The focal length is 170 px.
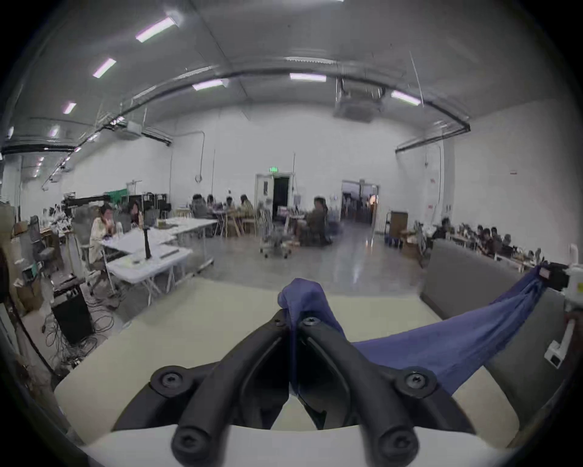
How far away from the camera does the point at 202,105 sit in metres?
5.57

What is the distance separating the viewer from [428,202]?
628.4cm

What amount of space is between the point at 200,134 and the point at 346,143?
21.122 feet

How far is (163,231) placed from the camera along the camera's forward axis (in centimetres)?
172.9

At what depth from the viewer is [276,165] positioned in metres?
6.64

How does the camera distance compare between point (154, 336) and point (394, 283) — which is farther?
point (394, 283)

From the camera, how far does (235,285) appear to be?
130.1cm

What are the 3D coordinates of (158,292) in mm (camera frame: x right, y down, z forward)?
(-987, 435, 991)

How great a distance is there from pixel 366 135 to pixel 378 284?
6.51 metres

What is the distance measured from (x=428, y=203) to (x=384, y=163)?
2.78m

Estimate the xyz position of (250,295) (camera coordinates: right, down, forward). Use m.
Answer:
(-0.306, 0.443, 1.191)

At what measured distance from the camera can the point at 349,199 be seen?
691.0 cm

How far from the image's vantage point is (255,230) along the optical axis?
566.4 centimetres

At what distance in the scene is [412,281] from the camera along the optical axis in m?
2.64

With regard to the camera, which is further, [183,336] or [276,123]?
[276,123]

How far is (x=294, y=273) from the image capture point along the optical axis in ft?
9.47

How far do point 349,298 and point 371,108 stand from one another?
3.85 m

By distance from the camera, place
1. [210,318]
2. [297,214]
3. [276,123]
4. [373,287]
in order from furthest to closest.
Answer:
[276,123]
[297,214]
[373,287]
[210,318]

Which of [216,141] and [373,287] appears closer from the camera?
[373,287]

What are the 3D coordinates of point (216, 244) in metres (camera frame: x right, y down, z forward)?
(-1.878, 0.262, 4.036)

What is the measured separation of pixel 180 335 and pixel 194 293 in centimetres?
44.7

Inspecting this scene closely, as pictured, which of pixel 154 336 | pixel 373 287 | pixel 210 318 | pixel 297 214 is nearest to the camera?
pixel 154 336

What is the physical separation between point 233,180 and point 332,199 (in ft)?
13.90
